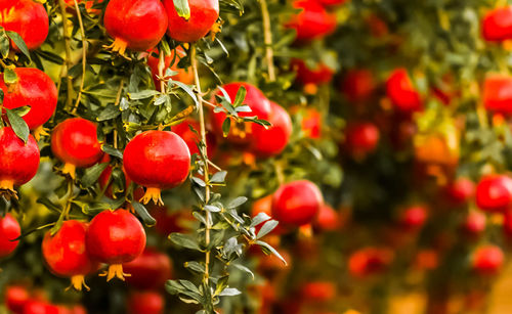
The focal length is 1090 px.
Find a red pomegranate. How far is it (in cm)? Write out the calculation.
Location: (157, 162)
Endpoints: (148, 202), (163, 131)
Size in pixels = √((163 - 148)² + (202 - 131)²) = 73 px
Actual size ≈ 9.7 cm
Distance = focal length · actual size / size in pixels = 1090 · 9.7 / 73 = 144.8 cm
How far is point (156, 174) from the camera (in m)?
1.467
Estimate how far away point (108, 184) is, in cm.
157.5
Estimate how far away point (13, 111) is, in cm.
142.0
